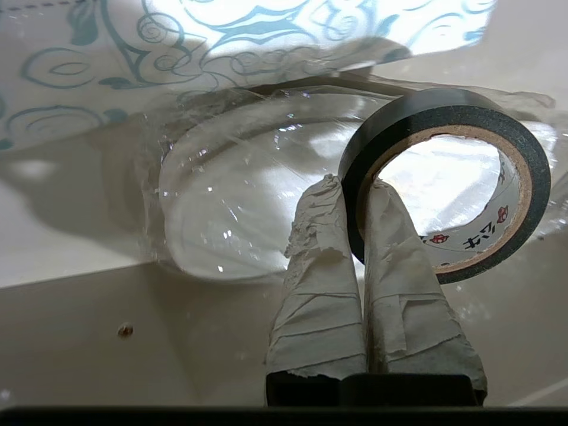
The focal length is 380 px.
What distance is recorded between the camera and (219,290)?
0.824 feet

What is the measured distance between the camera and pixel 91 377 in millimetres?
212

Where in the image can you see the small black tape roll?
(445, 184)

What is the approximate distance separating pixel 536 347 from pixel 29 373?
12.29 inches

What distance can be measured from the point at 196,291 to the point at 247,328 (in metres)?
0.04

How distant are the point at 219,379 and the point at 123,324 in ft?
0.21

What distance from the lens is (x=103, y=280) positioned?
24.1 centimetres

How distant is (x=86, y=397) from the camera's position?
0.20 metres

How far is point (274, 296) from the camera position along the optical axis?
0.26 meters

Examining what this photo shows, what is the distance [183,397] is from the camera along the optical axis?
210 mm

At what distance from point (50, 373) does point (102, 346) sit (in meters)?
0.03

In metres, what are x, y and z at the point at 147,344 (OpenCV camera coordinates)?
(-0.078, 0.075, 0.226)

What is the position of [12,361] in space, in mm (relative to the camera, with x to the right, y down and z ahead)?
(-140, 78, 211)

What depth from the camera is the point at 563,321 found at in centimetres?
26.6

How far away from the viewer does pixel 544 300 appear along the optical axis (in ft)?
0.91
